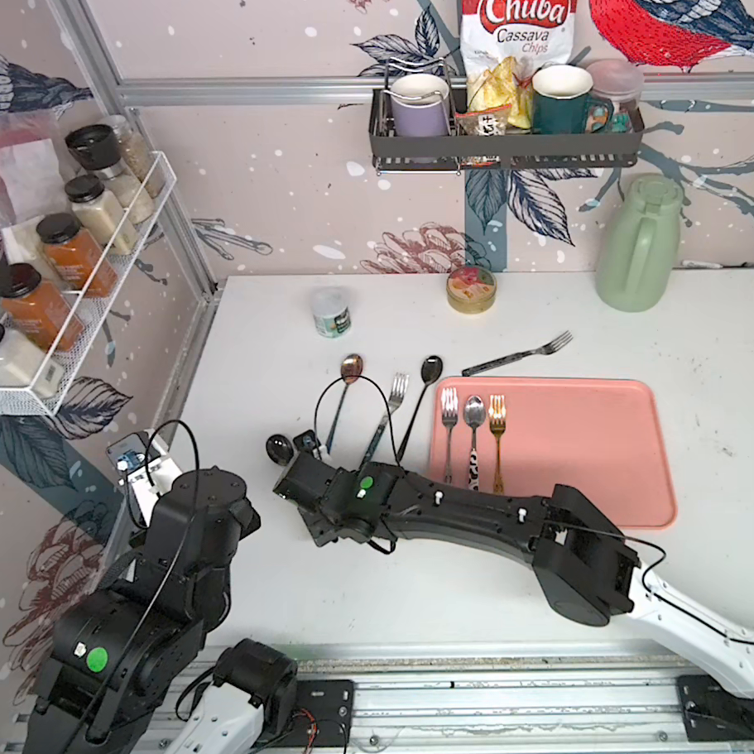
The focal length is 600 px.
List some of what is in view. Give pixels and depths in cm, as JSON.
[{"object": "red-orange spice jar", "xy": [76, 259], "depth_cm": 72.2}, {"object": "green plastic jug", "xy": [635, 262], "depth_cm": 102.8}, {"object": "copper spoon blue handle", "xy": [351, 367], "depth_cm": 108.2}, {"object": "small white jar", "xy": [330, 306], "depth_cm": 111.1}, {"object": "clear plastic bag", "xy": [23, 156], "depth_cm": 70.2}, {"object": "large black-lid spice jar", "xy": [95, 146], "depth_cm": 79.6}]
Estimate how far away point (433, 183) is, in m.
1.136
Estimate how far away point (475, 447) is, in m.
0.984
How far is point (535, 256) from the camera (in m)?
1.255
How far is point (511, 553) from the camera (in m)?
0.600
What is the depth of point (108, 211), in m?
0.776
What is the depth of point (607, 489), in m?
0.937
